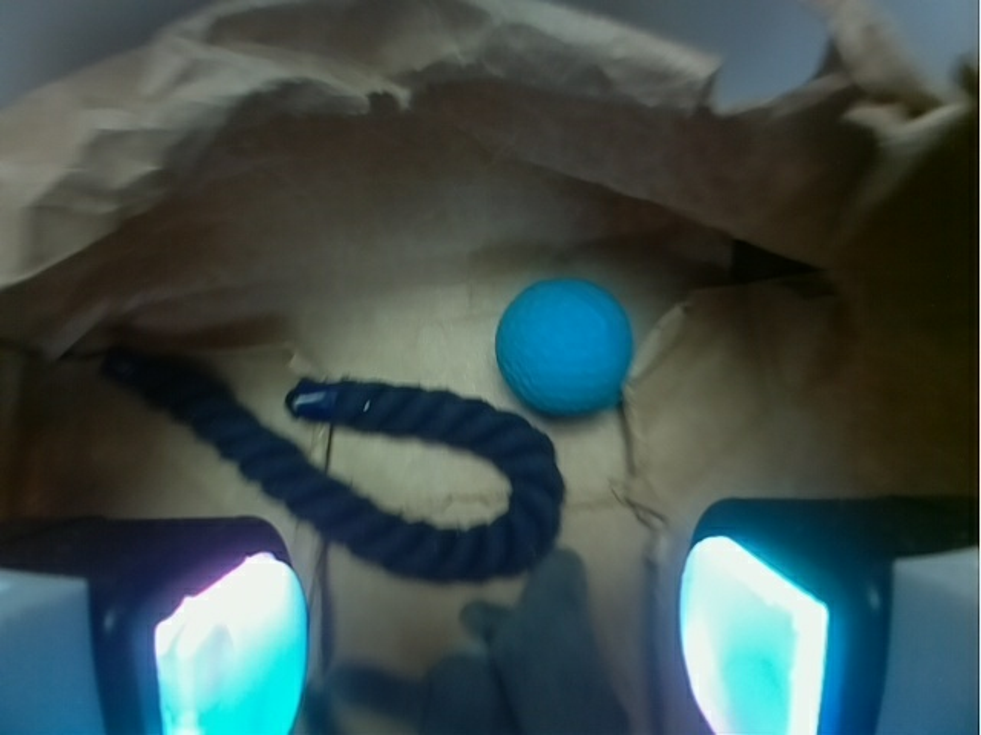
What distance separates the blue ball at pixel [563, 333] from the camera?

approximately 14.1 cm

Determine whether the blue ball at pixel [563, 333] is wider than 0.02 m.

yes

